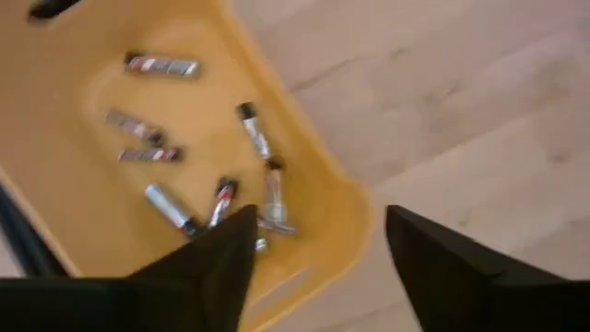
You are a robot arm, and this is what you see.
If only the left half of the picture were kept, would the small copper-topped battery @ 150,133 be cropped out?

no

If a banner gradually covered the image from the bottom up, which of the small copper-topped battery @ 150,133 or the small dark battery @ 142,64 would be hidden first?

the small copper-topped battery

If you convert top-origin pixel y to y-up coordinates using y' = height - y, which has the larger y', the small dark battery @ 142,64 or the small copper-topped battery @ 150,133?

the small dark battery

